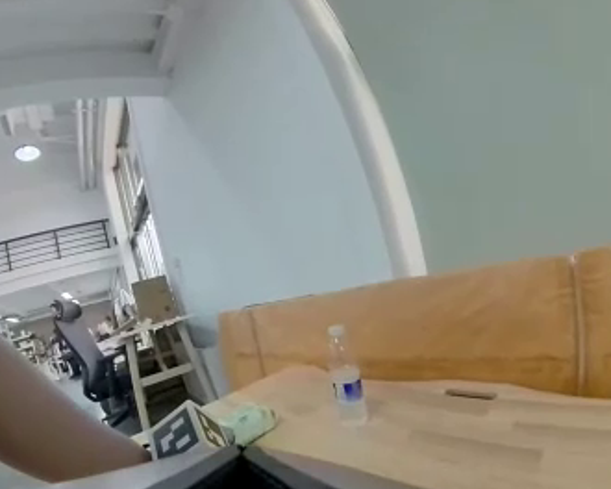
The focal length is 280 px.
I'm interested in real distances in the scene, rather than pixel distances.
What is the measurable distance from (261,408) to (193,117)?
1770mm

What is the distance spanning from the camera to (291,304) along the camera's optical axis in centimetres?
111.8

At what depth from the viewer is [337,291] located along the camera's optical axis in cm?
94.1

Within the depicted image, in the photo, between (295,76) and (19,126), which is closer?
(295,76)

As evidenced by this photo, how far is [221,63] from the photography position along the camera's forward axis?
137.2cm

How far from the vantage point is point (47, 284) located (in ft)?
13.077

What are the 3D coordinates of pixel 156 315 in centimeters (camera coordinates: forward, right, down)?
(230.1, -138.0, 62.4)

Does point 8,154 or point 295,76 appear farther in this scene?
point 8,154

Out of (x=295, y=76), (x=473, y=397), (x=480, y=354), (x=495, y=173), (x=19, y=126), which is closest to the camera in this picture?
(x=473, y=397)

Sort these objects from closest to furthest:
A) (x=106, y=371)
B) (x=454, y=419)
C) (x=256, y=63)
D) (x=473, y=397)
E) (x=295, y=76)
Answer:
(x=454, y=419)
(x=473, y=397)
(x=295, y=76)
(x=256, y=63)
(x=106, y=371)

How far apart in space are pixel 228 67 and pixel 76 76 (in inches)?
43.29

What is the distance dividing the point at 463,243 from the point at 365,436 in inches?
25.87

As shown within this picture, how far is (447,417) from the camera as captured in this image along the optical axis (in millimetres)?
489

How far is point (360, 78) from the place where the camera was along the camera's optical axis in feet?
3.390

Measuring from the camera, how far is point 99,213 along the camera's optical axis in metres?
4.843

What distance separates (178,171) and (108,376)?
1652 mm

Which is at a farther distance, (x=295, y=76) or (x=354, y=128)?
(x=295, y=76)

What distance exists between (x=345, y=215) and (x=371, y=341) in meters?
0.409

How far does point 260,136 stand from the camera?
122.8cm

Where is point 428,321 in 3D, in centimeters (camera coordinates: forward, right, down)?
(71.0, 33.0, 18.9)

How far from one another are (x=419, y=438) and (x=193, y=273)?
1958 mm

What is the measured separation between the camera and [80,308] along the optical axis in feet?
5.911

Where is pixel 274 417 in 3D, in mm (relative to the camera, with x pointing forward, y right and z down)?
(604, -64, 425)
